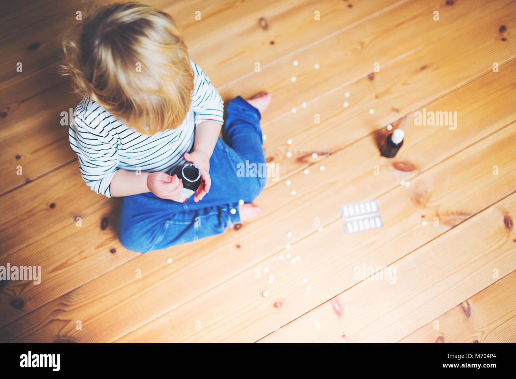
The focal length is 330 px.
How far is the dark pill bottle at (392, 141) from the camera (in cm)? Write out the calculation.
Edges: (401, 129), (384, 156)
Actual size ~ 10.5 cm
Apparent size = sqrt((401 - 384)**2 + (156 - 129)**2) = 32 px
Depth = focal length * actual size / apparent size = 330 * 10.5 / 32 = 108.3 cm
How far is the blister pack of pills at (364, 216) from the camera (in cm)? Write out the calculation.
Edges: (342, 220), (380, 213)
Actual size ~ 12.7 cm
Apparent size = sqrt((380 - 342)**2 + (220 - 213)**2) = 39 px
Depth = focal length * actual size / apparent size = 330 * 12.7 / 39 = 107.5 cm
